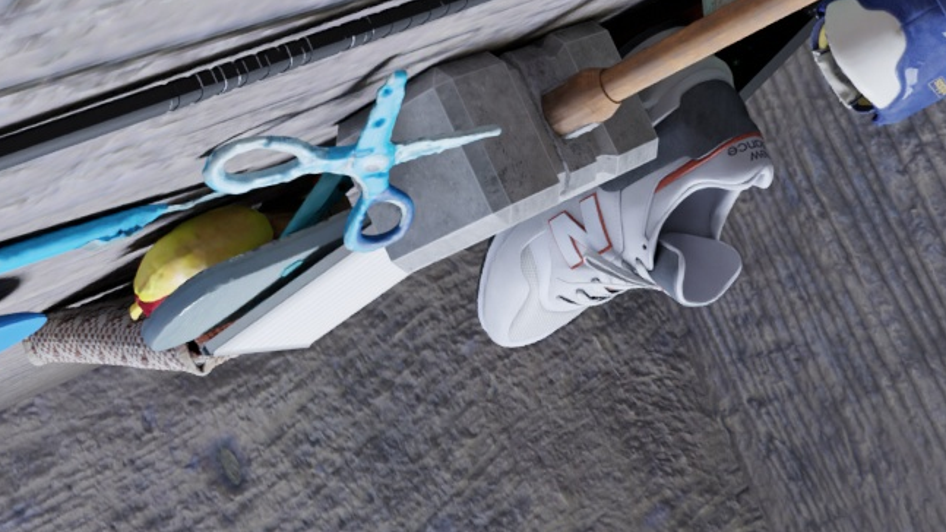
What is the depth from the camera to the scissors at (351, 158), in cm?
60.1
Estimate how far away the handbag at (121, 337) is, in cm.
94.3
